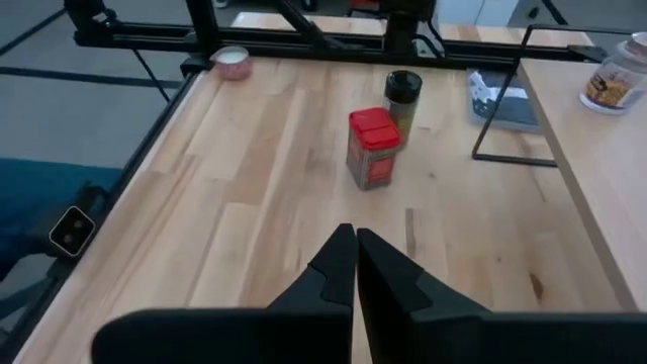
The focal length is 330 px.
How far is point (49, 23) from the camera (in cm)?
228.5
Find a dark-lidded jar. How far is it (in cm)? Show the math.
Location: (402, 86)
Edges: (384, 104), (414, 111)
Size in the image = sqrt((414 - 384)^2 + (111 - 104)^2) = 31 px
True size ≈ 4.0 cm
Depth = focal length * true size / size in the image = 330 * 4.0 / 31 = 42.6 cm
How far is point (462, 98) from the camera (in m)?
0.550
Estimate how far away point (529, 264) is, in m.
0.361
